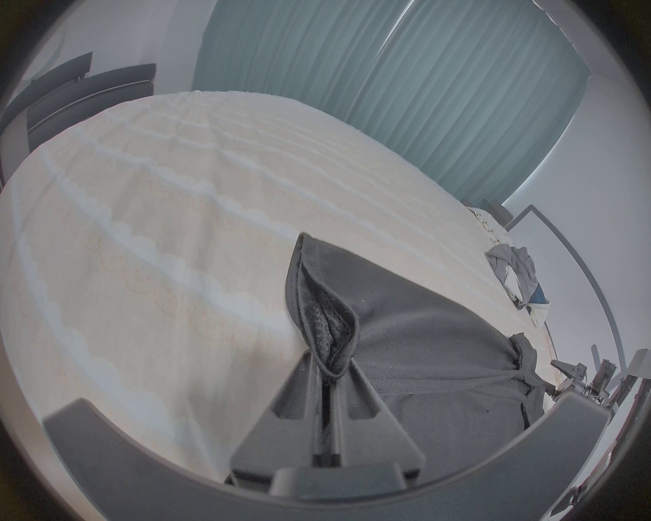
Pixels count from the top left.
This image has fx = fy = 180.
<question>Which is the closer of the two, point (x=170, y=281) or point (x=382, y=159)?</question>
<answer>point (x=170, y=281)</answer>
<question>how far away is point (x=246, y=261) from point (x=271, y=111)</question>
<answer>0.570 m</answer>
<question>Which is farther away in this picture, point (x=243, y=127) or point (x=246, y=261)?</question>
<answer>point (x=243, y=127)</answer>
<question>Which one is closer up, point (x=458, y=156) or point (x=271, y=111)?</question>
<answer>point (x=271, y=111)</answer>
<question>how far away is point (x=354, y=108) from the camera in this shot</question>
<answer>1.106 m</answer>
